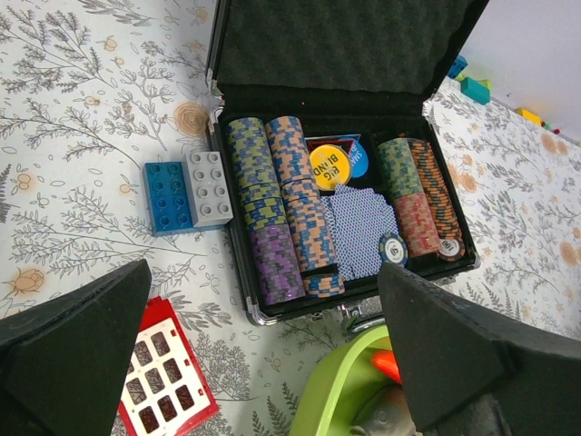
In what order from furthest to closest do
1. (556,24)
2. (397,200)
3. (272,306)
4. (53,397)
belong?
(556,24)
(397,200)
(272,306)
(53,397)

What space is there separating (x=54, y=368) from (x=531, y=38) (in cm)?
70.4

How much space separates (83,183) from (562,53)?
681mm

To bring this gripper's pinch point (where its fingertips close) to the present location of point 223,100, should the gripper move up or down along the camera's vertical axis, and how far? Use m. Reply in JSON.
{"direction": "up", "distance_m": 0.132}

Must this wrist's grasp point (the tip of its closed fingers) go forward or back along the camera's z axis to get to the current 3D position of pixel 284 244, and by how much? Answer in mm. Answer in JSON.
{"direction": "forward", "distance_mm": 198}

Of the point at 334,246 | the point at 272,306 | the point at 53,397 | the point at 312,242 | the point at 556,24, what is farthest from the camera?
the point at 556,24

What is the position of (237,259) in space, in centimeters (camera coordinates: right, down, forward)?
(-4.8, 3.7, 34.9)

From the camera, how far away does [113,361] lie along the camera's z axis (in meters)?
0.111

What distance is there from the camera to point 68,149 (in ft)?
1.074

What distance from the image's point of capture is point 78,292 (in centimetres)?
10.5

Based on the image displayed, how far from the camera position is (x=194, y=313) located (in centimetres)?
33.7

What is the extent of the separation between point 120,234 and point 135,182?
0.051 metres

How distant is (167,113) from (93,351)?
323 millimetres

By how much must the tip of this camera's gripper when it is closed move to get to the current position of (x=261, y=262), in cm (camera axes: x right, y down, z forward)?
(-1.5, 1.8, 19.3)

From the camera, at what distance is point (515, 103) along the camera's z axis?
2.327 feet

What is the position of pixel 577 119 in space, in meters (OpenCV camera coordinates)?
(0.523, -0.180, 0.738)

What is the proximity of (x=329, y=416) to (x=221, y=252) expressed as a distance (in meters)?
0.169

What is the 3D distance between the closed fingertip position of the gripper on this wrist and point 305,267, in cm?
21.6

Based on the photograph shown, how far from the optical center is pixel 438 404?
0.098m

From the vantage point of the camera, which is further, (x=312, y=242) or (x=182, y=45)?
(x=182, y=45)

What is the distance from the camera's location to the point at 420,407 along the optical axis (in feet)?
0.358

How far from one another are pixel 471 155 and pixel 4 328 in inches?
24.52

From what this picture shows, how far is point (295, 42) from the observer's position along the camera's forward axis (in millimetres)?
375

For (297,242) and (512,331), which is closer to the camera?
(512,331)

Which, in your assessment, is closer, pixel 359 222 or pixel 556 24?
pixel 359 222

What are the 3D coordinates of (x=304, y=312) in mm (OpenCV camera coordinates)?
(12, 84, 347)

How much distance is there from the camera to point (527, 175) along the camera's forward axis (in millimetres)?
651
